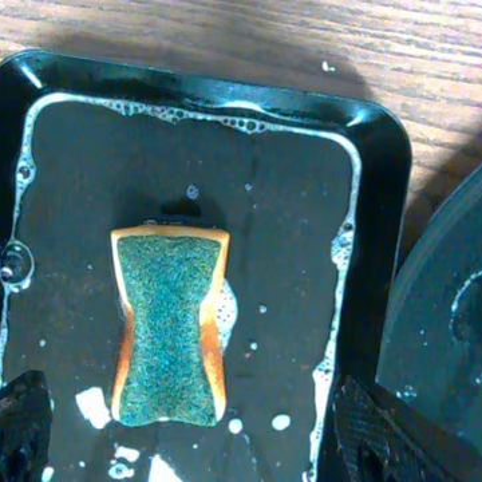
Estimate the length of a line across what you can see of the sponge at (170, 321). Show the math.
Physical size ≈ 8.9 cm
Endpoints: (170, 225), (170, 421)
Size in pixels = 421 - 225 = 196 px
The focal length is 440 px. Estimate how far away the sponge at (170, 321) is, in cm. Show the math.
Depth = focal length * physical size / size in pixels = 440 * 8.9 / 196 = 20.0 cm
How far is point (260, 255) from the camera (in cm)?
22.3
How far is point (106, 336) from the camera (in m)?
0.221
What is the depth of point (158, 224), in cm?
21.9
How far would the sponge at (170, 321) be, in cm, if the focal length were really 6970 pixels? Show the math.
Depth = focal length * physical size / size in pixels = 6970 * 8.9 / 196 = 316.5 cm
